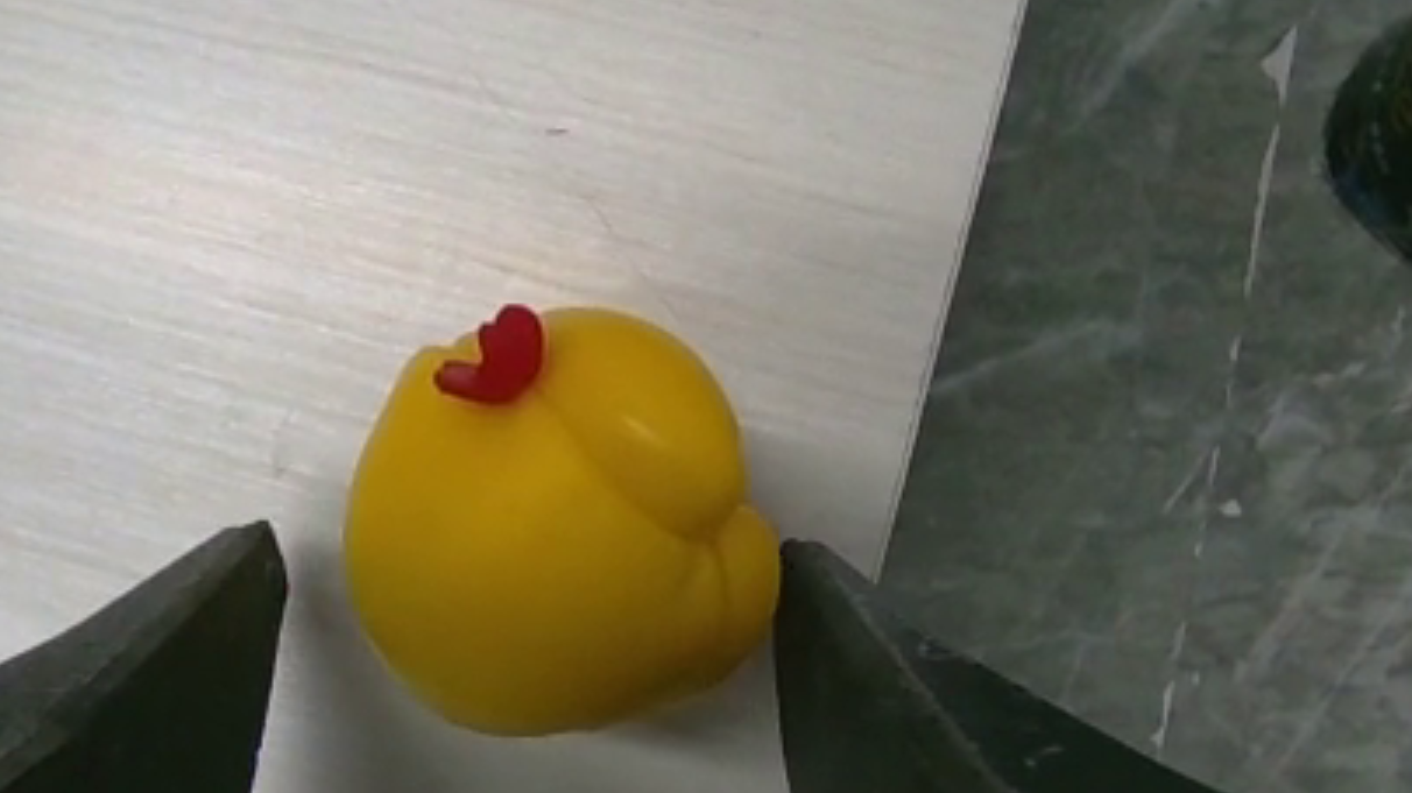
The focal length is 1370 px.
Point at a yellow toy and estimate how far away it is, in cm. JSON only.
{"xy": [557, 546], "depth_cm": 12.6}
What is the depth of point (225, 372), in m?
0.162
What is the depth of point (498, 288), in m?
0.160
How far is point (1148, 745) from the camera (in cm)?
48.2
